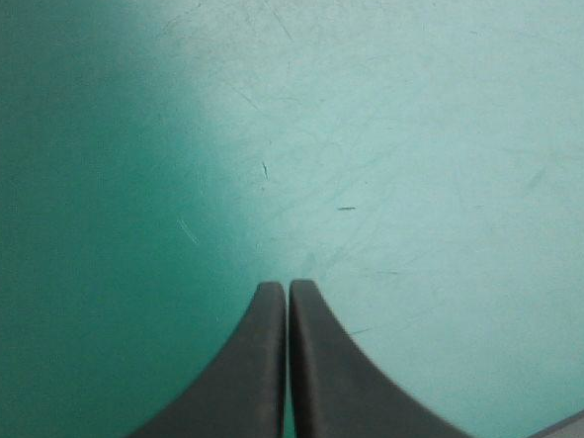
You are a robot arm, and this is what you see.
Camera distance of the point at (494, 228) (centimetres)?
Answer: 24.7 centimetres or so.
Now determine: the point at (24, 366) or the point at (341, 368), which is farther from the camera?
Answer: The point at (24, 366) sits farther back.
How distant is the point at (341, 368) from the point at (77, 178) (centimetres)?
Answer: Straight line: 21.7 centimetres.
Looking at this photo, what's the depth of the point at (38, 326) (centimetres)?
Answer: It's about 23.3 centimetres away.
